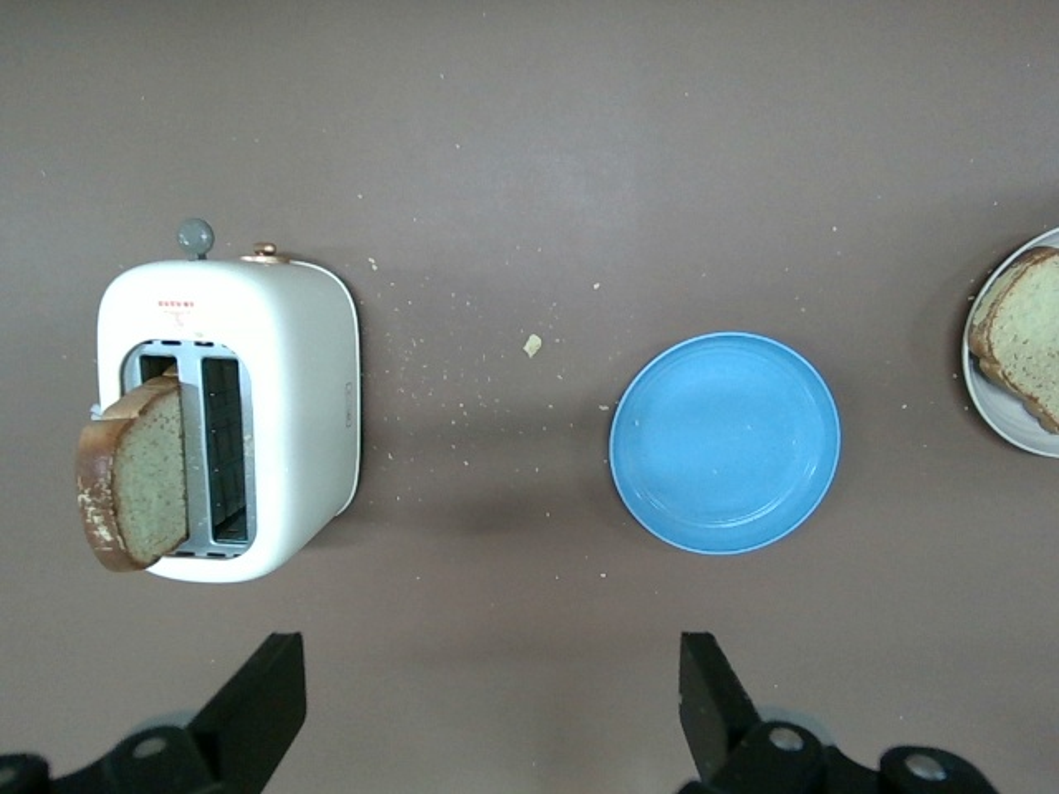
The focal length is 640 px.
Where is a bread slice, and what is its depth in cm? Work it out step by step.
Position in the image: (129, 450)
Endpoints: (126, 395), (136, 570)
Size in pixels = √((136 − 126)² + (570 − 395)²) = 175 px
Actual size ≈ 10.6 cm
Depth = focal length × actual size ÷ size in pixels = 640 × 10.6 ÷ 175 = 38.8 cm
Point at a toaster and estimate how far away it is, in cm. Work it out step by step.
Position in the image: (258, 338)
Endpoints: (229, 262), (229, 581)
Size in pixels = 581 − 262 = 319 px
Actual size ≈ 21.8 cm
Depth = focal length × actual size ÷ size in pixels = 640 × 21.8 ÷ 319 = 43.7 cm
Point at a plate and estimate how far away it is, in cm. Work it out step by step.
Position in the image: (725, 439)
Endpoints: (611, 443), (839, 443)
Size in pixels = 839 − 611 = 228 px
Actual size ≈ 19.7 cm
Depth = focal length × actual size ÷ size in pixels = 640 × 19.7 ÷ 228 = 55.3 cm
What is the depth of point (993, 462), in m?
0.574
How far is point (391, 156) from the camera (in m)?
0.542
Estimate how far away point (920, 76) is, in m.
0.515
